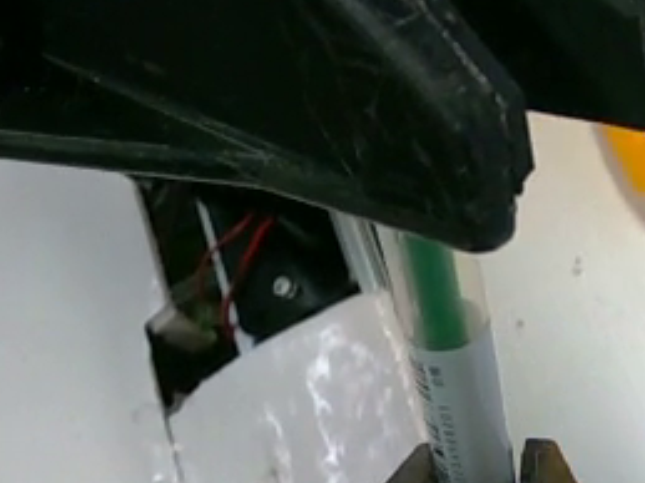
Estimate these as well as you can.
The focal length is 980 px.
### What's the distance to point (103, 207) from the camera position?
641 millimeters

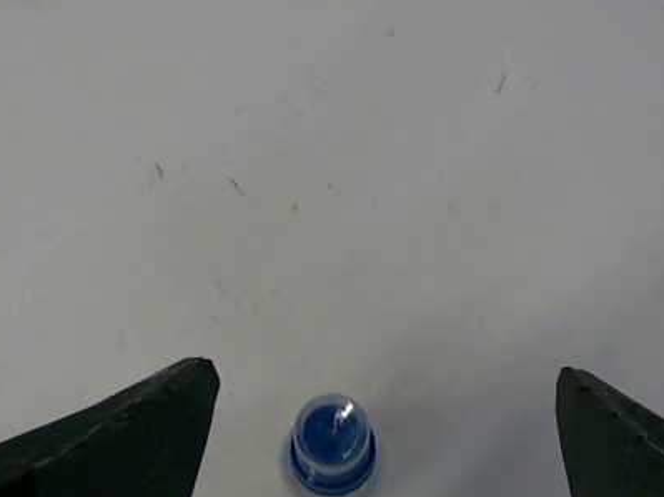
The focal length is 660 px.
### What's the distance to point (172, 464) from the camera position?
129 millimeters

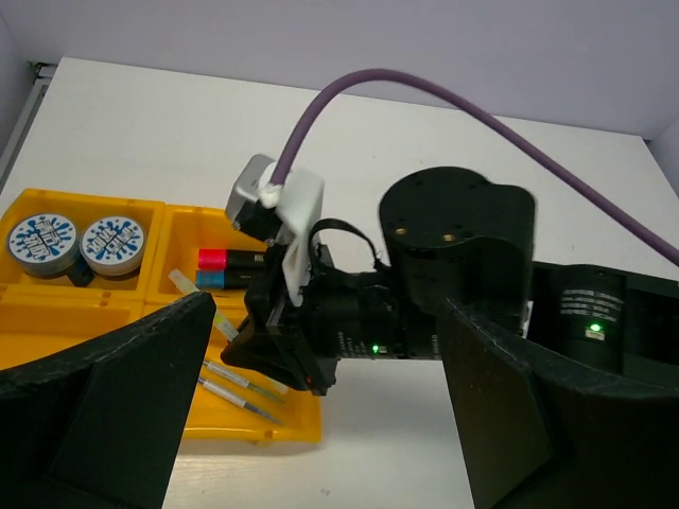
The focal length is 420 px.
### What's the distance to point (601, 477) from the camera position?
60 millimeters

